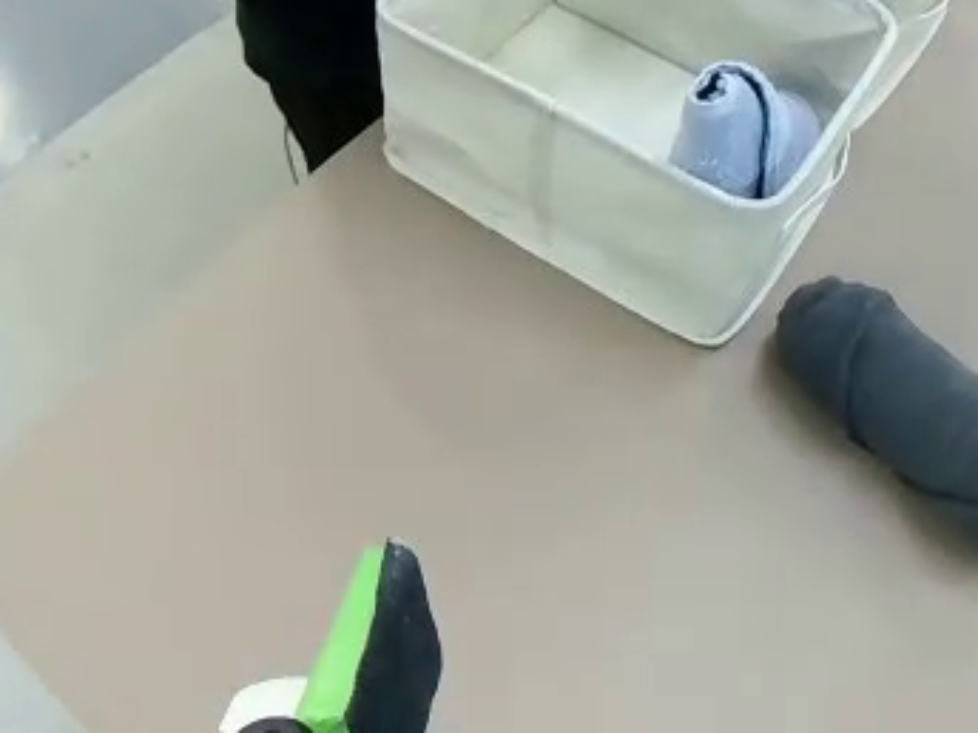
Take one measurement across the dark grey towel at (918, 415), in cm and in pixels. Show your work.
True size ≈ 7.2 cm
Edges: (882, 458), (961, 365)
Size in the image = √((961 - 882)² + (458 - 365)²) = 122 px
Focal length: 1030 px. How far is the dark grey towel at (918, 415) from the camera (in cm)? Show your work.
Depth = focal length · true size / size in the image = 1030 · 7.2 / 122 = 60.8 cm
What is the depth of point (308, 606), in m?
0.532
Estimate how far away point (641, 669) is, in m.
0.532
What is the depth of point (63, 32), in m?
1.956
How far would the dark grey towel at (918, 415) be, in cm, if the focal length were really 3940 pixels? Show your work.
Depth = focal length · true size / size in the image = 3940 · 7.2 / 122 = 232.5 cm
